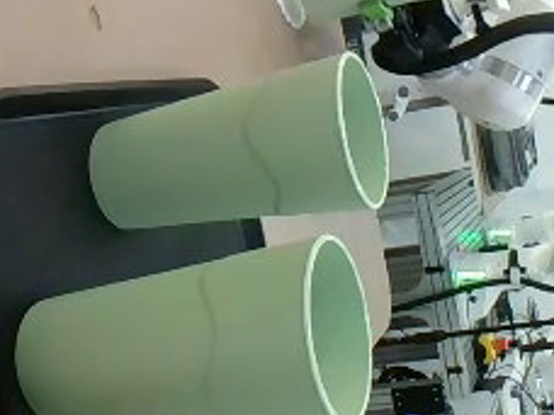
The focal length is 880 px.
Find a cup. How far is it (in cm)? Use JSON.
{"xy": [241, 340], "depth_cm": 35.3}
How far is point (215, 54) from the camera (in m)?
0.677
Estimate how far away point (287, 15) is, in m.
0.859
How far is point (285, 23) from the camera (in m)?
0.861
